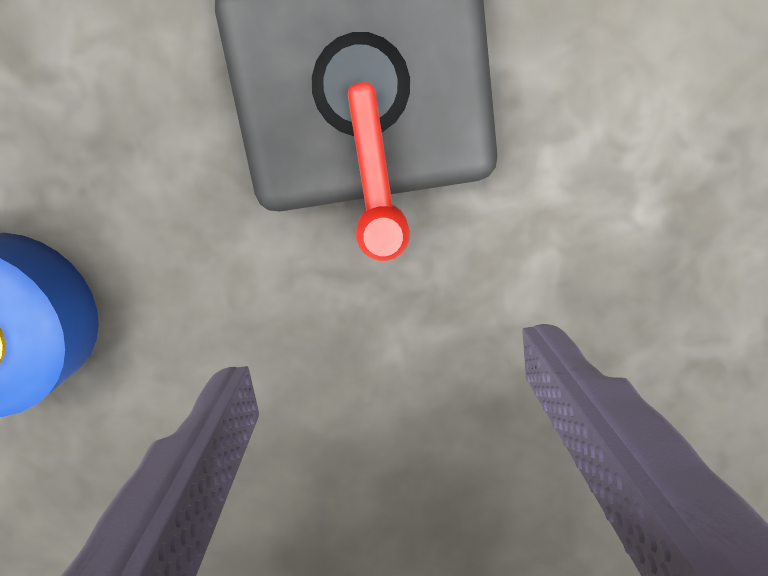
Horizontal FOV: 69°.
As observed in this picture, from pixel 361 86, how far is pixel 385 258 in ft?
0.282

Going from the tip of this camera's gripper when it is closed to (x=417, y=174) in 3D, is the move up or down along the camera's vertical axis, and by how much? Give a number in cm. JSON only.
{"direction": "up", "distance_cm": 8.7}

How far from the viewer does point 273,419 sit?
1.240ft

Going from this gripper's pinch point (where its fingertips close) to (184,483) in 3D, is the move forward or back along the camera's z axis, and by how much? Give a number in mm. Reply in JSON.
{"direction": "back", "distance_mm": 55}

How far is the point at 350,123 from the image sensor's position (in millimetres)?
290

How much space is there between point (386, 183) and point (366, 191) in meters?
0.011

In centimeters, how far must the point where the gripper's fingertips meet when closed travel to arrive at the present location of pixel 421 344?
19.9

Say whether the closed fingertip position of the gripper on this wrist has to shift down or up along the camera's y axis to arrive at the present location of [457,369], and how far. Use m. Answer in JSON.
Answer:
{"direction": "down", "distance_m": 0.029}

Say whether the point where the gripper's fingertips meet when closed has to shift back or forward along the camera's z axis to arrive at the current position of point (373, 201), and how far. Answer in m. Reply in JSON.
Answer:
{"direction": "forward", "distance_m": 0.122}

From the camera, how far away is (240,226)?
1.114 ft

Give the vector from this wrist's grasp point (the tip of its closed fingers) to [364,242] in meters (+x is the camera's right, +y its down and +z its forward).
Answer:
(-0.011, -0.048, 0.116)

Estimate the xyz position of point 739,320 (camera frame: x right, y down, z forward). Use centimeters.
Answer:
(23.1, 2.1, 36.1)

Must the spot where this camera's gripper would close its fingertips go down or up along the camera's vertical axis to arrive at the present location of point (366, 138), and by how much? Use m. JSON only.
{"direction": "up", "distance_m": 0.100}

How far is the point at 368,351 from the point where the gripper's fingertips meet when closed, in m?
0.199

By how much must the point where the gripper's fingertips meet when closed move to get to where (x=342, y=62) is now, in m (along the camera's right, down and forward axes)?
(-0.022, -0.139, 0.114)

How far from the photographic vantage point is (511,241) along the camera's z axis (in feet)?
1.129

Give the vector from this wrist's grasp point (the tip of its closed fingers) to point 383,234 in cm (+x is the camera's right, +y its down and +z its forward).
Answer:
(-0.2, -5.2, 11.5)

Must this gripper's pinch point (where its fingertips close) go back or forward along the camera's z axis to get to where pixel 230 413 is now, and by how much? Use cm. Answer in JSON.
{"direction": "back", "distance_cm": 2.3}

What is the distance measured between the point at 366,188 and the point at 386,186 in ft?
0.034

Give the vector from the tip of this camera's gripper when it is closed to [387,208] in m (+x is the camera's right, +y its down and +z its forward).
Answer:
(0.001, -0.066, 0.117)
